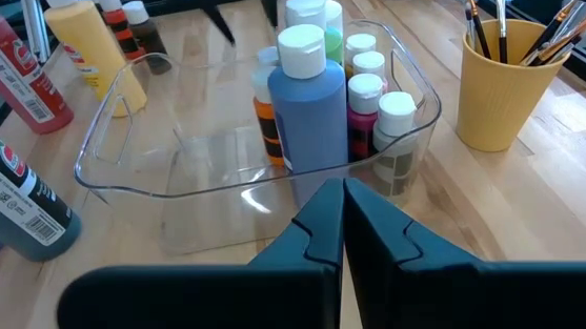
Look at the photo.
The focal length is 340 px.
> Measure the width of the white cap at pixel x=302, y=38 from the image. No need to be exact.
I'd estimate 26 mm.
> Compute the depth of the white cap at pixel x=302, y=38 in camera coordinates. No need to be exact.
It's about 194 mm away.
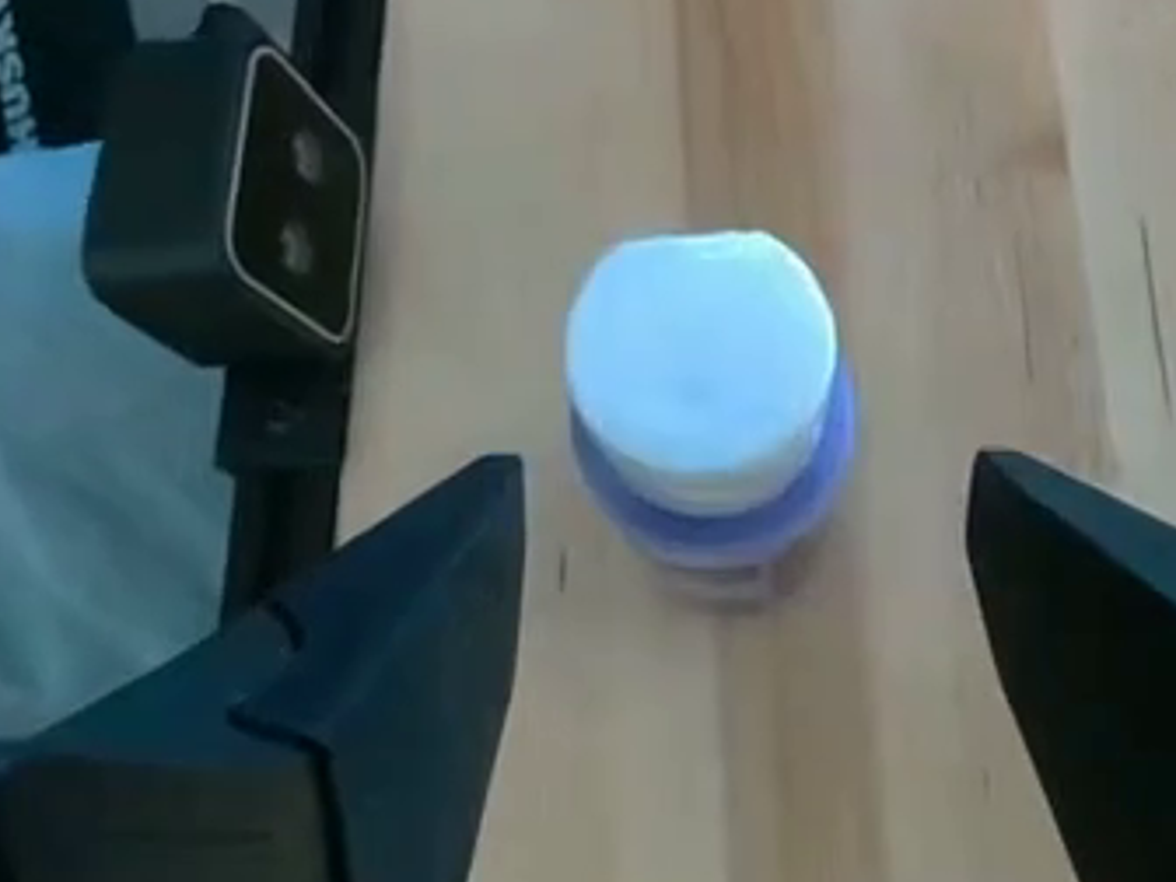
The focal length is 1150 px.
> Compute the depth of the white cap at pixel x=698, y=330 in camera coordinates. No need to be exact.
It's about 111 mm away.
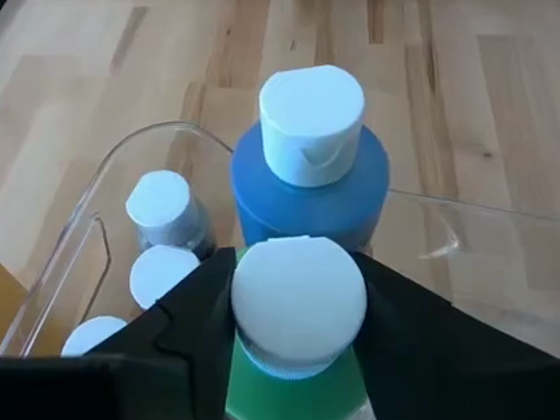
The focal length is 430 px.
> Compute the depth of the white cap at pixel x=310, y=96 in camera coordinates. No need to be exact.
It's about 112 mm away.
